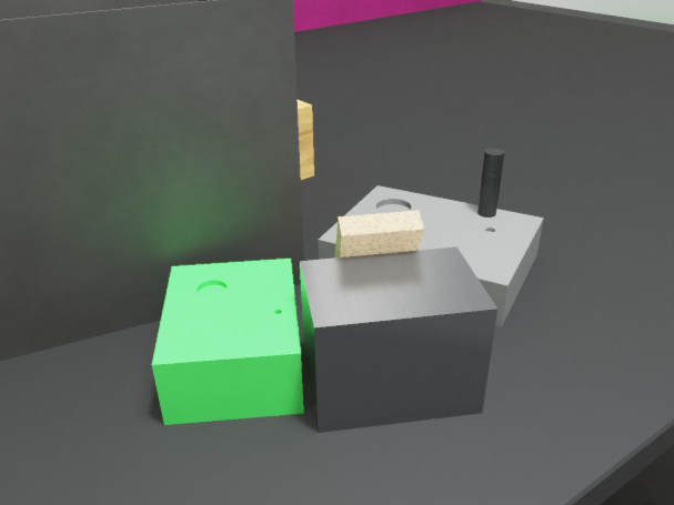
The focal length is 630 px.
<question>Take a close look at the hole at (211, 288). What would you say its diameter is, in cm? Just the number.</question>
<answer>2.1</answer>
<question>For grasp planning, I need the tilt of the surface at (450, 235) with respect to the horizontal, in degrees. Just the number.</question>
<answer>0</answer>
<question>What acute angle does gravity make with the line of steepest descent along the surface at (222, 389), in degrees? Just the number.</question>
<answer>0</answer>
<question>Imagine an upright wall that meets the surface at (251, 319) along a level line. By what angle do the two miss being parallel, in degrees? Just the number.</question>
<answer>90</answer>
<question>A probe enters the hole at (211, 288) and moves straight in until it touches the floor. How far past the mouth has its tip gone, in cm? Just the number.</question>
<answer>0.4</answer>
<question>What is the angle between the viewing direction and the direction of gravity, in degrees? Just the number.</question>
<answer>60</answer>
